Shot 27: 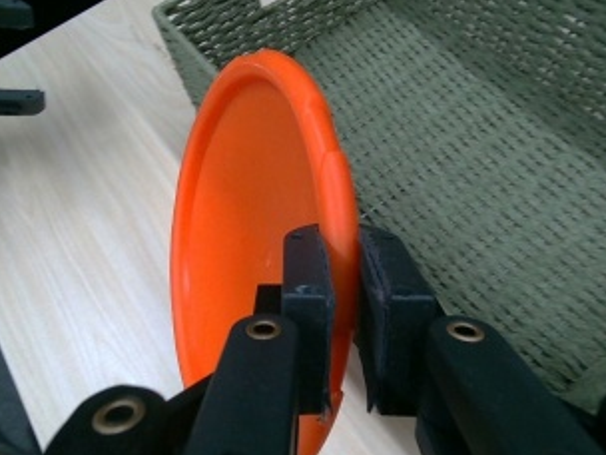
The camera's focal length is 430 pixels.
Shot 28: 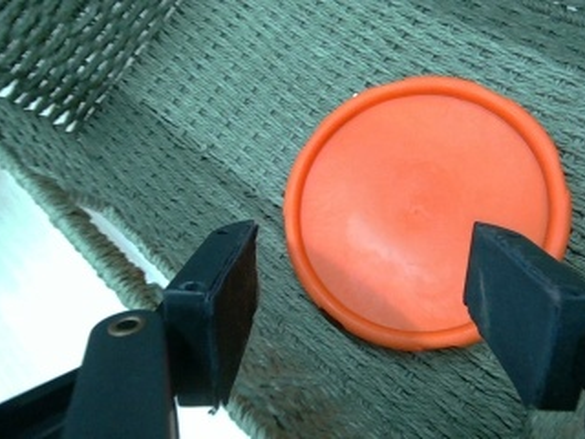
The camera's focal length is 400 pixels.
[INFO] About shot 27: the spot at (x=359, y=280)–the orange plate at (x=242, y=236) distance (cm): 13
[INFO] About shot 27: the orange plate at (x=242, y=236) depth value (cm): 22
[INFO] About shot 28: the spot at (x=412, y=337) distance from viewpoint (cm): 20
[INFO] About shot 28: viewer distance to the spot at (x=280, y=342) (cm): 22
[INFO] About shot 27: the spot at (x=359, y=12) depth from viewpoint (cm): 45
